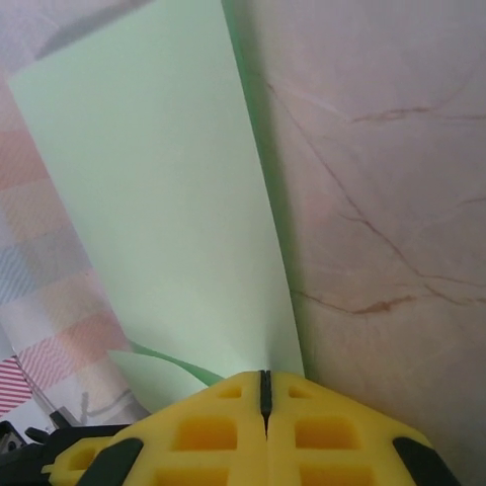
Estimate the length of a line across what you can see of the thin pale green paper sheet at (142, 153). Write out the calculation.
Actual size ≈ 9.8 cm
Edges: (111, 26), (196, 365)
Size in pixels = √((196 - 111)² + (365 - 26)²) = 349 px
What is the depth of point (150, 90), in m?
0.089
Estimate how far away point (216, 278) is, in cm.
10.0
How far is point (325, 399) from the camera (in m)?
0.075
